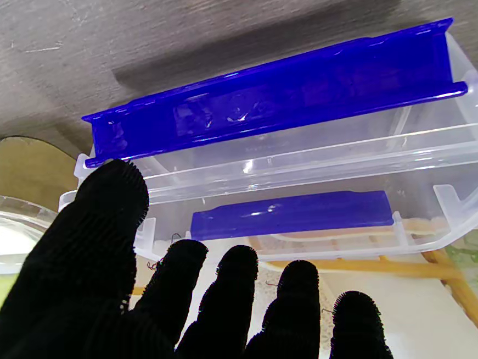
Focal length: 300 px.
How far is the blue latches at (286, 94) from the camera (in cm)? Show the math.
Actual size ≈ 13.9 cm
Edges: (93, 138), (448, 58)
Apparent size = √((448 - 93)² + (138 - 58)²) = 364 px
Depth = focal length · actual size / apparent size = 300 · 13.9 / 364 = 11.5 cm
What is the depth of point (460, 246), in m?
0.273
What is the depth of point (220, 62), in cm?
14.0
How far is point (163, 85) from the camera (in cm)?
15.5
